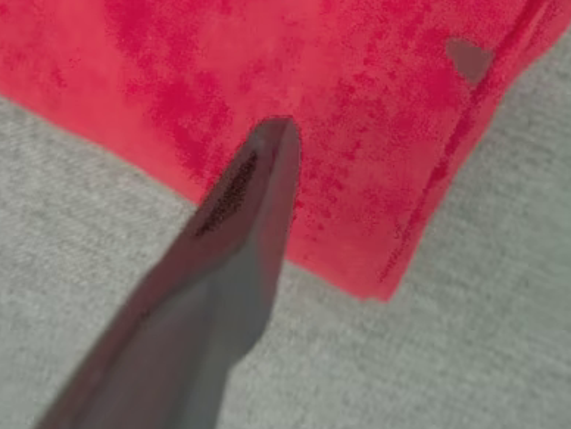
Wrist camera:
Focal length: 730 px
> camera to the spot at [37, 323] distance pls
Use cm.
about 17.0 cm
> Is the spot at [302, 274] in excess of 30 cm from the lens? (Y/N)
N
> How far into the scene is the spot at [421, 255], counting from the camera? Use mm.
about 137 mm
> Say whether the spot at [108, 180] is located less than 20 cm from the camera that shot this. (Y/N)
Y
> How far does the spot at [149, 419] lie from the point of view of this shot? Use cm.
about 7.4 cm
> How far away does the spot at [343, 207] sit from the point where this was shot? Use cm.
about 13.0 cm
